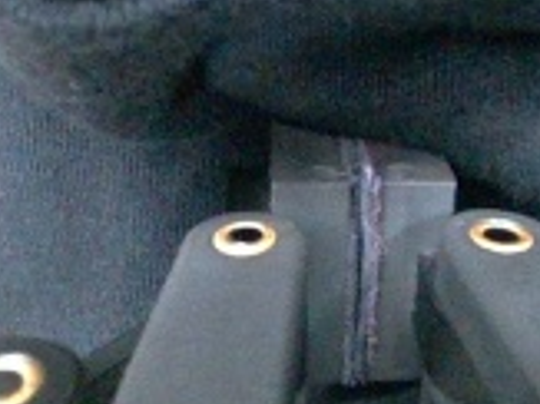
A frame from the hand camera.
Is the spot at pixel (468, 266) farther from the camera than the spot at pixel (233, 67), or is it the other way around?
The spot at pixel (233, 67).
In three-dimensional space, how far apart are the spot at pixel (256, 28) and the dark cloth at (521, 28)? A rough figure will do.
3 cm.
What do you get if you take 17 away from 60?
43
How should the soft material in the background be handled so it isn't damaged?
Lift it gently and avoid letting it snag on the hard moving parts.
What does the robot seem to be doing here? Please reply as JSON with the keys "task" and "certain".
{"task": "handling or reaching for something near dark fabric", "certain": false}
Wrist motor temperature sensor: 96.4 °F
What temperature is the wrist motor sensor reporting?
96.4 °F
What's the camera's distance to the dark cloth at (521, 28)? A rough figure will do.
9 cm.
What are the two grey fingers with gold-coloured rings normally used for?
They are normally used to grip and hold objects.
